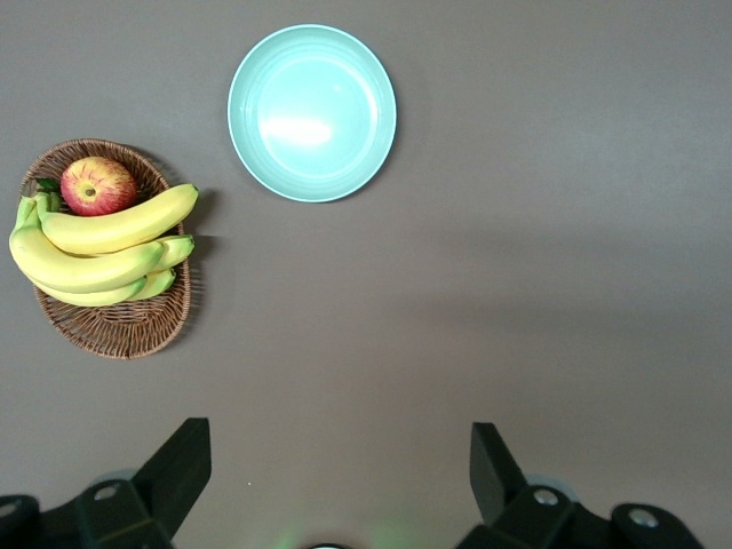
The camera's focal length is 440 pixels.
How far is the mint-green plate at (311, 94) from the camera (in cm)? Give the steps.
True size ≈ 19.7 cm
Edges: (312, 25), (312, 201)
Size in the image = 201 − 25 = 176 px
Distance = focal length × true size ÷ size in the image = 440 × 19.7 ÷ 176 = 49.2 cm
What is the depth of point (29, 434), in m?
0.649
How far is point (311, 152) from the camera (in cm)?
54.4
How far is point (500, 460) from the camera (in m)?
0.124
